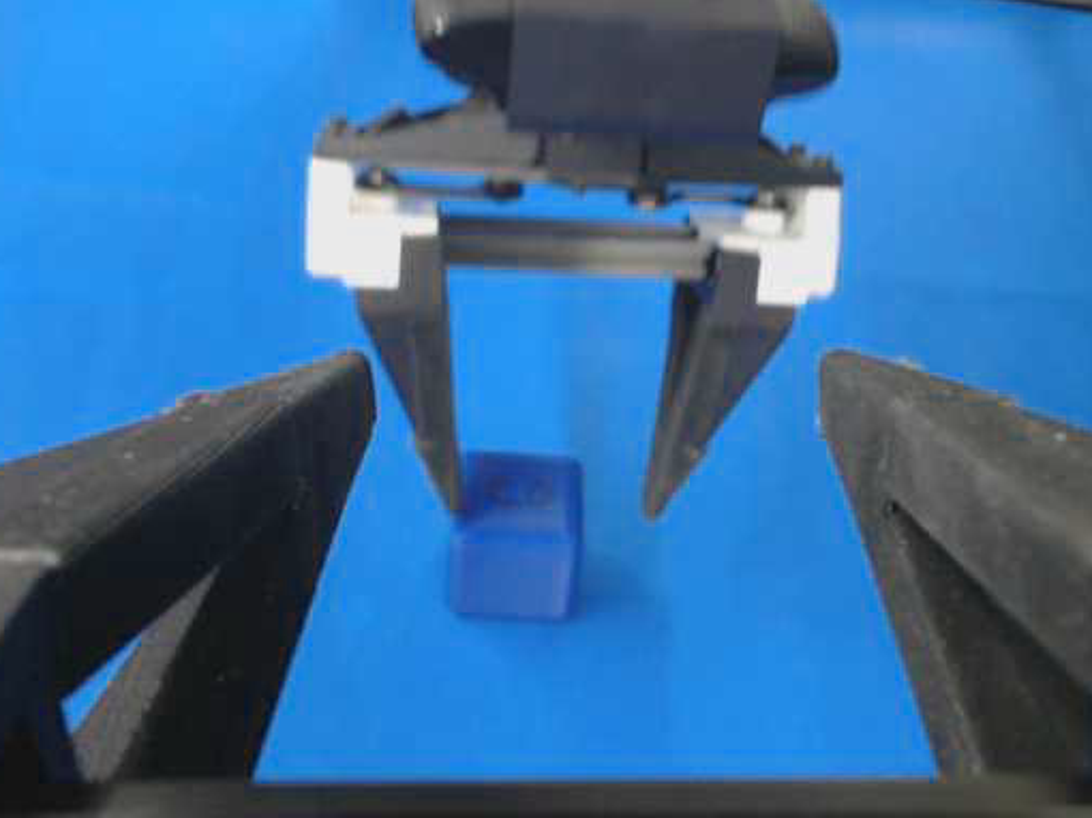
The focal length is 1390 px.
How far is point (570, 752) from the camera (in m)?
0.415
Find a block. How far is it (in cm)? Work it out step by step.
Position in the image: (519, 527)
Edges: (510, 618), (523, 454)
Span in pixels = sqrt((523 - 510)^2 + (618 - 454)^2) = 165 px
Real span ≈ 5.2 cm
Depth = focal length * real span / span in pixels = 1390 * 5.2 / 165 = 43.8 cm
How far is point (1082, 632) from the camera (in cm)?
10.0
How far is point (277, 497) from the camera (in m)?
0.128
